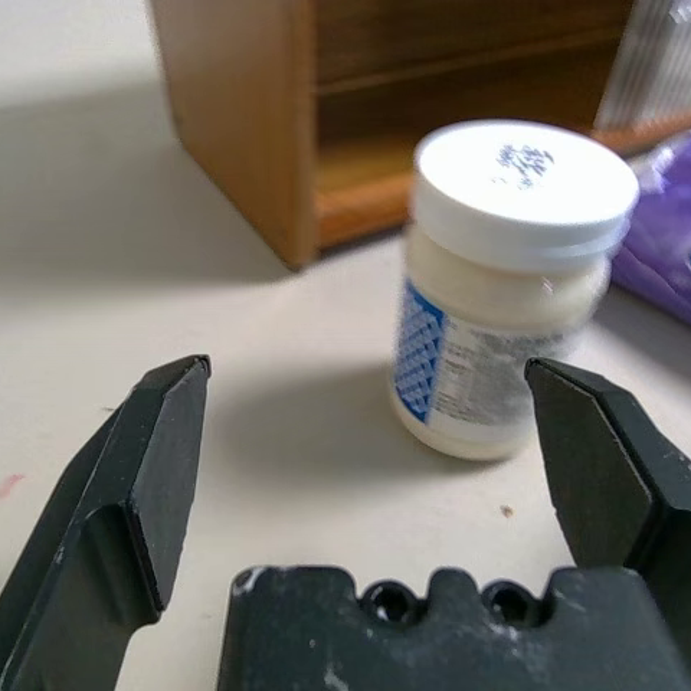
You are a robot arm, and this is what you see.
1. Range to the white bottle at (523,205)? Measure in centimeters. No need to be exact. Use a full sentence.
The camera sees the white bottle at (523,205) at a depth of 13 cm.
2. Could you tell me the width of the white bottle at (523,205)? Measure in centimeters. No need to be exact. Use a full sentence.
Side to side, the width of the white bottle at (523,205) is about 5 cm.
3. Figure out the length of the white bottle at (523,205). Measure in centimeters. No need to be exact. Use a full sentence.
The actual length of the white bottle at (523,205) is close to 10 cm.
